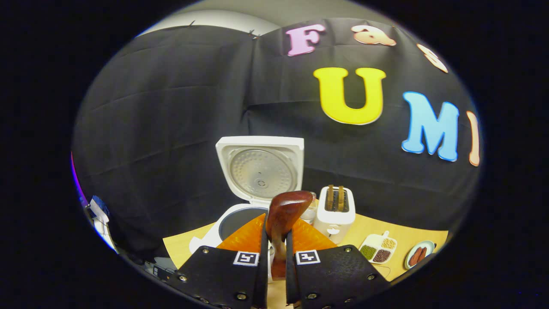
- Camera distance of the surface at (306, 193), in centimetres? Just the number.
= 9.3
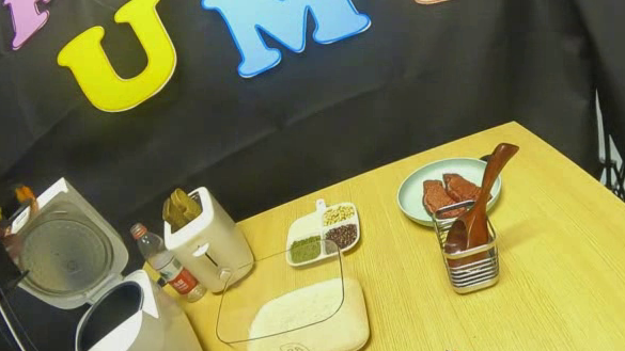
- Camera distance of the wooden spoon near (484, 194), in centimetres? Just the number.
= 40.9
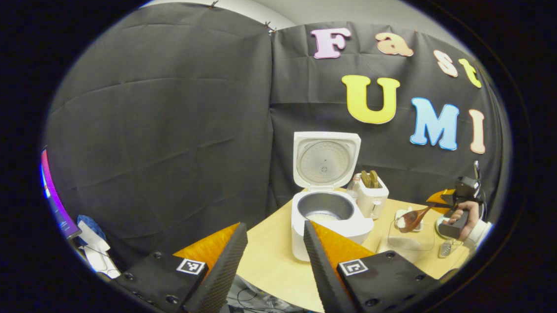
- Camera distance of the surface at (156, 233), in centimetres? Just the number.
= 54.3
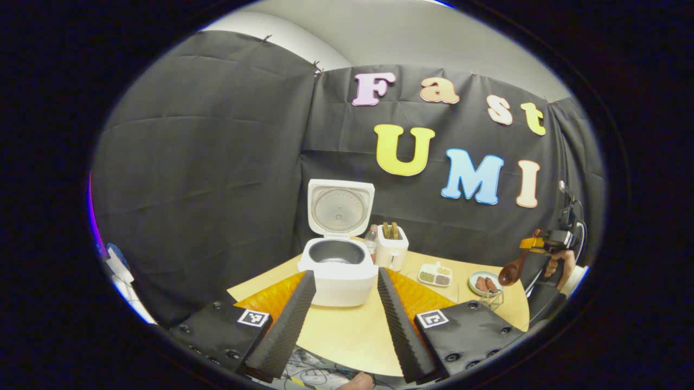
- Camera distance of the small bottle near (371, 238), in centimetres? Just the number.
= 76.1
